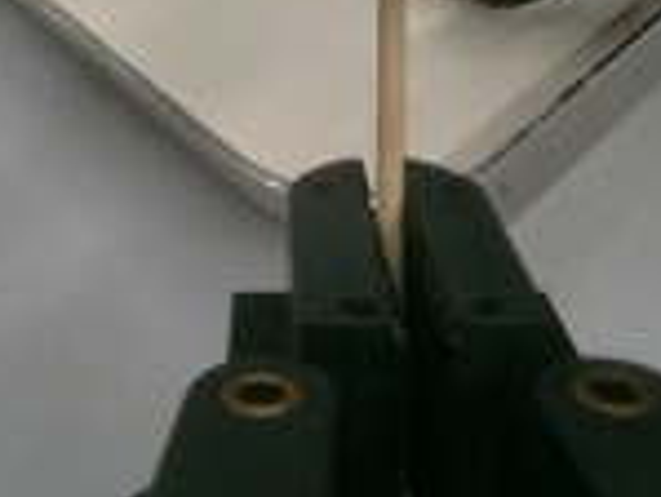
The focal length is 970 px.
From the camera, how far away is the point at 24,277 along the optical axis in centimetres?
15.6

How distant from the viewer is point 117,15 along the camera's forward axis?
0.630 ft

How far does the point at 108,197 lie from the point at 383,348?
0.339 ft

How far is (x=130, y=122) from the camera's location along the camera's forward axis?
0.586ft

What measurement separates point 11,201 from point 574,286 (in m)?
0.10

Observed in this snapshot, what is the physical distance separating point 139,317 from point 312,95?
0.192 feet

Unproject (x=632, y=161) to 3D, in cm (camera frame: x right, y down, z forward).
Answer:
(5.9, -1.7, 19.1)

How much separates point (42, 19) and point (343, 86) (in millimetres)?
60

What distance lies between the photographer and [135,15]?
193mm

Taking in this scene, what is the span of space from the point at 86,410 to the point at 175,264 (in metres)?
0.03

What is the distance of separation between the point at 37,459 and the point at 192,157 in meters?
0.06

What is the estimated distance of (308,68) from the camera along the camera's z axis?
0.19m

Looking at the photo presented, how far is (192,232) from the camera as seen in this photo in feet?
0.55

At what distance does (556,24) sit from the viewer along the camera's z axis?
209mm

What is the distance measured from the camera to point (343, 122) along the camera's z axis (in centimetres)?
18.4

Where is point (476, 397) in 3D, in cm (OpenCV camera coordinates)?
(1.1, 1.1, 7.2)

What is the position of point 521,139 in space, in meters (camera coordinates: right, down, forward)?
(0.032, -0.019, 0.165)

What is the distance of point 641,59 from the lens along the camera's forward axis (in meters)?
0.21
